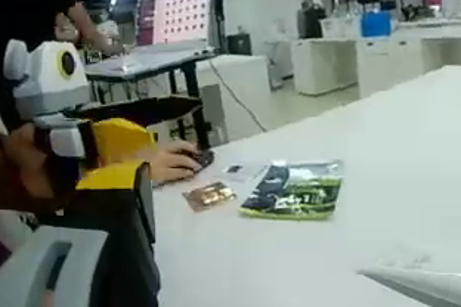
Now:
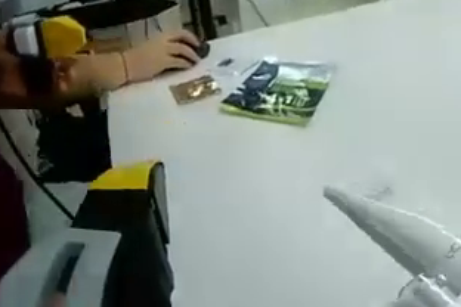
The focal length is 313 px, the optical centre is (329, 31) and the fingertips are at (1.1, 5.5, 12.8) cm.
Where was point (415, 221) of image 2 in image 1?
[455, 278]
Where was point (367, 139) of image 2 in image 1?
[391, 221]
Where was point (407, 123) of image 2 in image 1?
[424, 201]
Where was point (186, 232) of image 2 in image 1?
out of view
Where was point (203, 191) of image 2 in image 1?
[240, 288]
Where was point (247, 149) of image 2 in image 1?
[275, 247]
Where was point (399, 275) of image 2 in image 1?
out of view
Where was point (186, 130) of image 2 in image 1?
[209, 234]
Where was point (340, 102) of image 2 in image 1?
[357, 193]
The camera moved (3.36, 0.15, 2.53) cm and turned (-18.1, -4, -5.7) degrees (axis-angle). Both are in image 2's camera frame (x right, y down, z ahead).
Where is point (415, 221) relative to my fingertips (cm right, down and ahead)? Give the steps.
In image 1: (455, 278)
Lens distortion: too large to triangulate
Depth by eye ≈ 20.7 cm
Right of the camera ≈ 6.8 cm
Down from the camera ≈ 15.1 cm
From the fingertips = (right, down, depth) − fingertips = (6.8, 15.1, 20.7) − (1.1, 5.5, 12.8) = (5.7, 9.6, 7.9) cm
Is that point where the fingertips would close? no
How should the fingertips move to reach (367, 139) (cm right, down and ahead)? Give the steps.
In image 1: (391, 221)
Lens distortion: too large to triangulate
Depth by eye ≈ 31.1 cm
Right of the camera ≈ 3.9 cm
Down from the camera ≈ 11.3 cm
From the fingertips = (right, down, depth) − fingertips = (3.9, 11.3, 31.1) − (1.1, 5.5, 12.8) = (2.8, 5.8, 18.3) cm
Is that point where the fingertips would close? no
